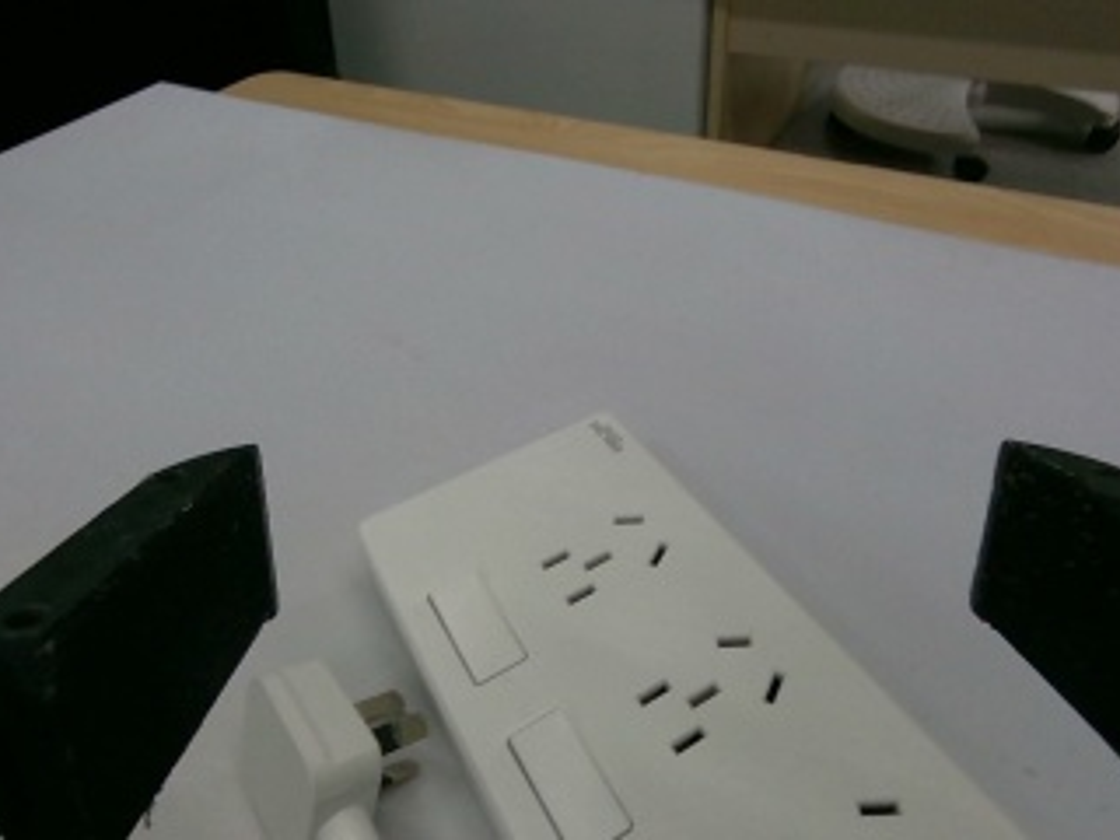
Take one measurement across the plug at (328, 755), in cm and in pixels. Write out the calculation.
Real size ≈ 4.0 cm
Opposite edges: (246, 743), (416, 768)
Size in the image = √((416 − 246)² + (768 − 743)²) = 172 px
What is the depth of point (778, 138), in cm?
172.3
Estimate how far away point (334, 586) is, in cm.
22.6
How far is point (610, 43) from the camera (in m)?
1.393
